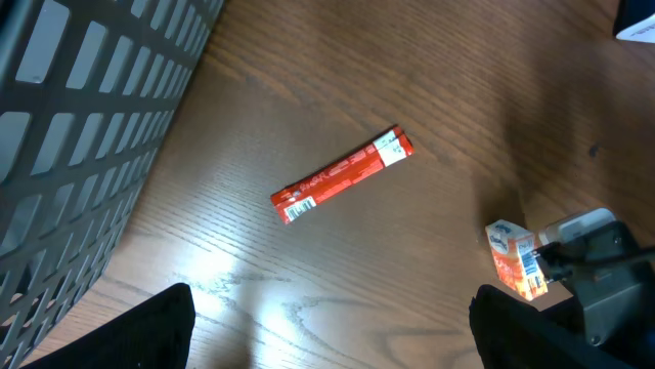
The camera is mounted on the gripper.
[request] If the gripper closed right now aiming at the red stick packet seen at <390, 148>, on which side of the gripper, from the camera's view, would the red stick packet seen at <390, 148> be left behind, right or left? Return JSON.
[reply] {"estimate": "right"}
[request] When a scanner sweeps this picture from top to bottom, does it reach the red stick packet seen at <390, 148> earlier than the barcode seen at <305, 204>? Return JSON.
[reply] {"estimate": "yes"}
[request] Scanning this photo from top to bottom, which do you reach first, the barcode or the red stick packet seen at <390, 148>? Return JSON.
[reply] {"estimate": "the red stick packet"}
